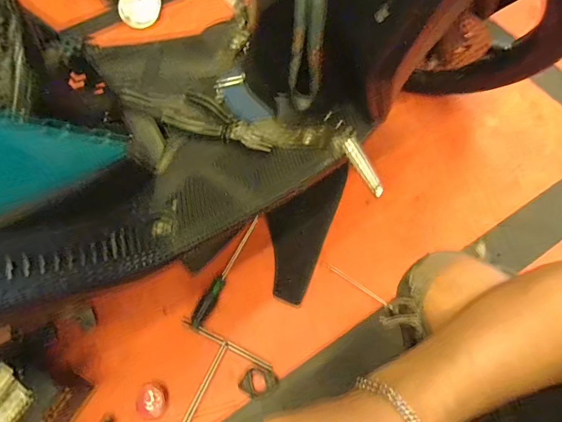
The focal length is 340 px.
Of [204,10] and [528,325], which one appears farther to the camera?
[204,10]

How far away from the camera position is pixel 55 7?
60.32 inches

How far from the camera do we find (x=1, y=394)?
592 mm

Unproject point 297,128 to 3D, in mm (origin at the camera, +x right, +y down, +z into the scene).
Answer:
(28, -134, 557)

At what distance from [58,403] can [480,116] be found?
1086 millimetres

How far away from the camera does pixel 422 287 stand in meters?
0.335

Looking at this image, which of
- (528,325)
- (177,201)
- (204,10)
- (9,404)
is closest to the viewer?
(528,325)

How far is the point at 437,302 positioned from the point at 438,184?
21.82 inches

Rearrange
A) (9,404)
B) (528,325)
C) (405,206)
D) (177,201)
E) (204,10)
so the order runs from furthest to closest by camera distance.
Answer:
(204,10), (405,206), (9,404), (177,201), (528,325)

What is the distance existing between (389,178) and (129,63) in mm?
591

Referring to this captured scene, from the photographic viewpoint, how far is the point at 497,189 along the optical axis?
794 millimetres

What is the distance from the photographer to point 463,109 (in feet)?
2.835

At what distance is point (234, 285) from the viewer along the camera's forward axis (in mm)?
709

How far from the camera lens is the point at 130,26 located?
1.109m

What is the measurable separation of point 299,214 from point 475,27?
0.496 m

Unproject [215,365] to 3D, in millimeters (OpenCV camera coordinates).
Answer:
(-125, 299, 660)

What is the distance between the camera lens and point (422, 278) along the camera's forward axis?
0.343 m

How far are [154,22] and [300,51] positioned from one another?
0.892 metres

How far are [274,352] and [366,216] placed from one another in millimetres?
359

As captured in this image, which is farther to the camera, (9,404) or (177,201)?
(9,404)

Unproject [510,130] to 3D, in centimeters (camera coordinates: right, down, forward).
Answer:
(56.3, -19.7, 83.0)

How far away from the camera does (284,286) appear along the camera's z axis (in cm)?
72.0

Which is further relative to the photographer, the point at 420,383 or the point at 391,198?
the point at 391,198
